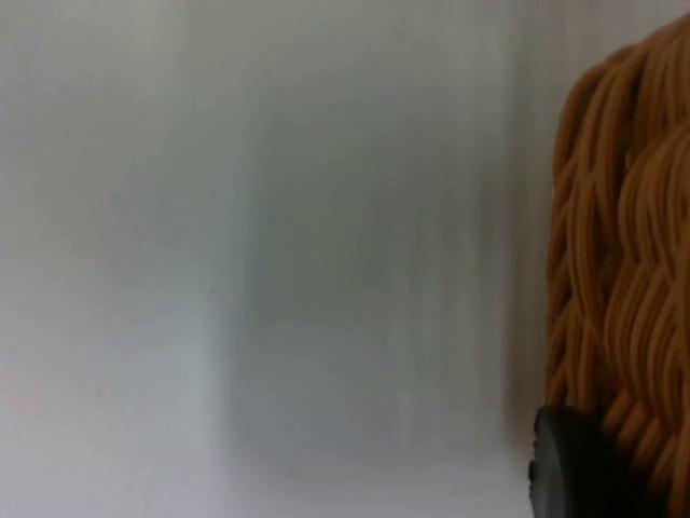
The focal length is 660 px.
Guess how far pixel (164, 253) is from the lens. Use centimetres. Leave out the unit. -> 15.3
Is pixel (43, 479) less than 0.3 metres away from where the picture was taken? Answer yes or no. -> yes
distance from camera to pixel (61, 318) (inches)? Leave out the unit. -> 5.8
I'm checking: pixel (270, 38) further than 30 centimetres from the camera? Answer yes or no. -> no
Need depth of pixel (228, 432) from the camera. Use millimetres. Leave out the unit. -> 169
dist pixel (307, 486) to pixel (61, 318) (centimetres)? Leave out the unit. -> 7.7
